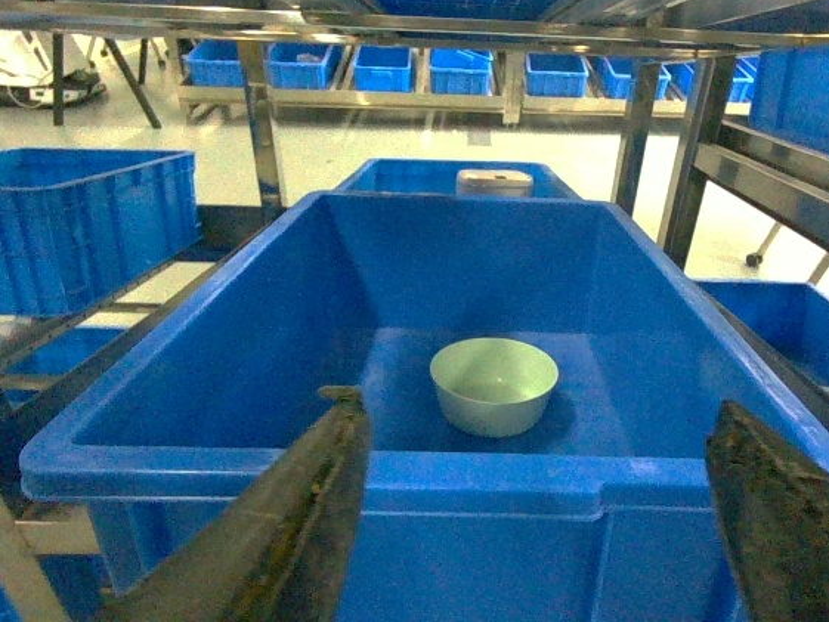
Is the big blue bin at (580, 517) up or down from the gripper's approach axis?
down
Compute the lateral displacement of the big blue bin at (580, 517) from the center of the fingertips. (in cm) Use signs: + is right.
+3
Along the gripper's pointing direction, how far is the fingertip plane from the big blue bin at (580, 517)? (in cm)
8
